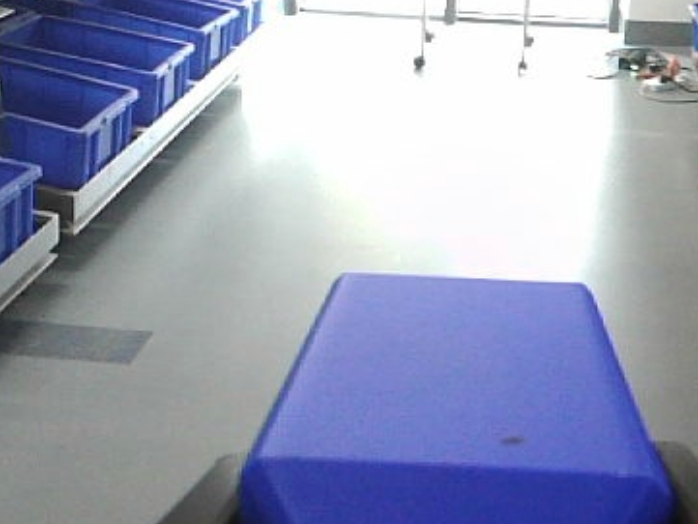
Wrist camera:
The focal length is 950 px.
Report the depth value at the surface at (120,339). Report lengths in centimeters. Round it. 214 cm
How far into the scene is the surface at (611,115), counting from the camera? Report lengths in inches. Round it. 141 in
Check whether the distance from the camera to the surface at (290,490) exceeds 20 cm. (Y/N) N
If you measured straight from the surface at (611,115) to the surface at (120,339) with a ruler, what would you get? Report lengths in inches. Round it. 86 in
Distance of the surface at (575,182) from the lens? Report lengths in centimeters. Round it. 295 cm
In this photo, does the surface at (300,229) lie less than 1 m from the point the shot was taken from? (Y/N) N
